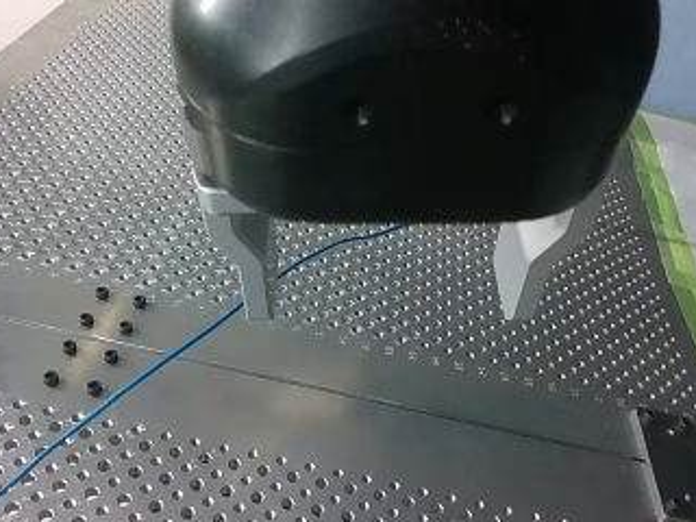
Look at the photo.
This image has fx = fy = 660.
measured depth of the spot at column 499, row 403 (cm) ... 52.7
additional distance the spot at column 660, row 51 beyond the spot at column 518, row 477 (cm) ... 76.5
farther from camera (the spot at column 425, row 305 vs the spot at column 53, row 377) ... spot at column 425, row 305
lens-to-spot at column 131, row 333 distance (cm) ... 50.3
distance camera to the spot at column 196, row 259 (cm) ... 58.0
